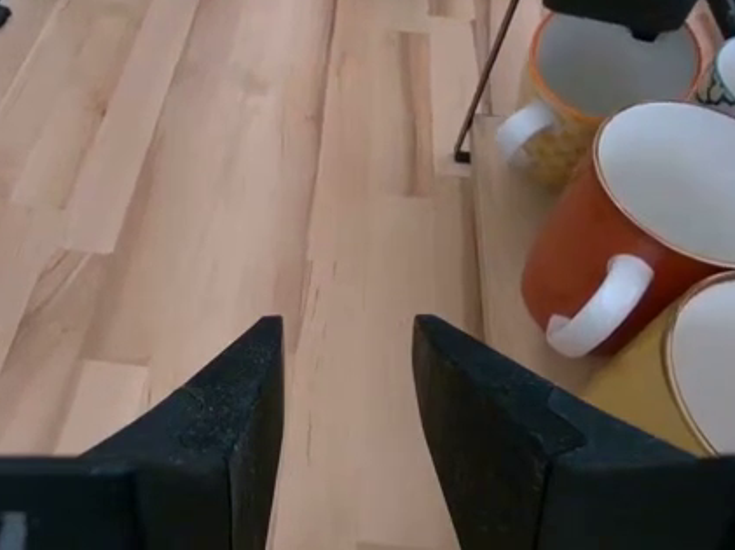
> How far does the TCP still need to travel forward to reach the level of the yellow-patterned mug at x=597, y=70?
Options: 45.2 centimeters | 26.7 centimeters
26.7 centimeters
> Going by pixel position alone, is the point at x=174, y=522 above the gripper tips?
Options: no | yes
no
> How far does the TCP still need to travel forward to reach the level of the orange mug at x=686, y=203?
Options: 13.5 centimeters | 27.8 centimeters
13.5 centimeters
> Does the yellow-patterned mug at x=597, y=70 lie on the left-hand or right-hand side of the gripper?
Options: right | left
right
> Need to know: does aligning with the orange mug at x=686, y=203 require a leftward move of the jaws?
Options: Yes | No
No
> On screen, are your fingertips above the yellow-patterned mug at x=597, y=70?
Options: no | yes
no
